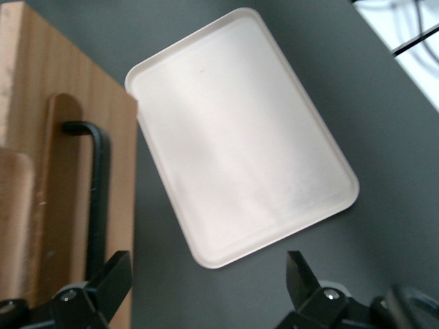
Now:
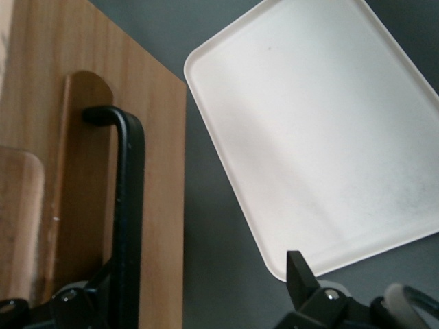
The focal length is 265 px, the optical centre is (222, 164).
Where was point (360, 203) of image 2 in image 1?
[268, 201]
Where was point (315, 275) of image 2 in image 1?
[233, 260]
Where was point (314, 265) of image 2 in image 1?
[232, 252]
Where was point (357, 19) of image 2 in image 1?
[270, 56]
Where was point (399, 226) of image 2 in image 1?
[295, 218]
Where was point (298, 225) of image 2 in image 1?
[220, 220]
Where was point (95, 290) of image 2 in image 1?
on the gripper
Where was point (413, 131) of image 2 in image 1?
[306, 146]
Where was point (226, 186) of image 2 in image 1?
[161, 187]
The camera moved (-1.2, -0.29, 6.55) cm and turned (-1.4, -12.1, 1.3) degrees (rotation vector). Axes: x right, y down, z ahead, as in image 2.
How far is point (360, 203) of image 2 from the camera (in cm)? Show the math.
Match in image 1: (268, 201)
Lens distortion: small
Corrected for the turn = (268, 201) rotated by (1.4, 12.1, -1.3) degrees = (329, 195)
Shift in x = 329 - 360 = -31 px
Pixels from centre = 329 - 222 = 107 px
Depth = (focal length × move right - pixels from centre × move ahead) / shift = (265 × (-1.2) - 107 × 6.55) / (-31) = (-318 - 700.85) / (-31) = -1018.85 / (-31) = 32.9 cm
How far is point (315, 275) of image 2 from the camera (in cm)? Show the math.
Match in image 1: (233, 260)
Lens distortion: small
Corrected for the turn = (233, 260) rotated by (1.4, 12.1, -1.3) degrees = (292, 255)
Shift in x = 292 - 315 = -23 px
Pixels from centre = 292 - 222 = 70 px
Depth = (focal length × move right - pixels from centre × move ahead) / shift = (265 × (-1.2) - 70 × 6.55) / (-23) = (-318 - 458.5) / (-23) = -776.5 / (-23) = 33.8 cm
